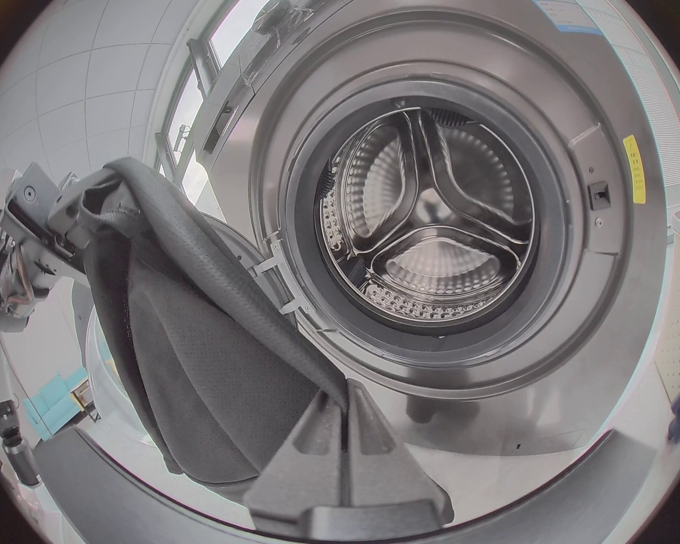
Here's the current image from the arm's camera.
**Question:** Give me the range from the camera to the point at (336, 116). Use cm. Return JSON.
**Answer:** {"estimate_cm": 16.4}

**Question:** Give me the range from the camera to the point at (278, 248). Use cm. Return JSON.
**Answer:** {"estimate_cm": 30.2}

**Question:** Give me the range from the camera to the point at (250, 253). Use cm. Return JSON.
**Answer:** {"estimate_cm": 27.9}

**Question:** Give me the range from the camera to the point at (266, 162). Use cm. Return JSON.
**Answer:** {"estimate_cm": 24.3}

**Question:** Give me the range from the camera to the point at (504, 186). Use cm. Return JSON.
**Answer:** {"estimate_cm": 31.8}

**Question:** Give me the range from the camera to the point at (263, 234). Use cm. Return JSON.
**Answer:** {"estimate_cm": 31.2}

